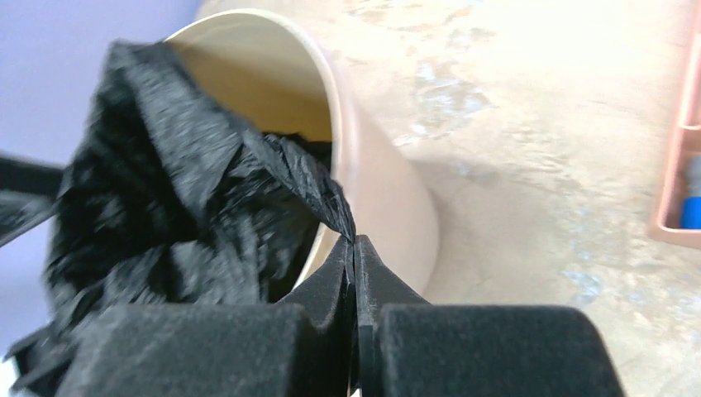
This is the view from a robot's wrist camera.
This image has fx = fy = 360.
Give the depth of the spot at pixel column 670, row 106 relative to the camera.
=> Approx. 31.6 cm
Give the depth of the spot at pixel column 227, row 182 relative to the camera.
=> Approx. 23.4 cm
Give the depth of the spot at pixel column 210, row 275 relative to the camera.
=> Approx. 24.0 cm
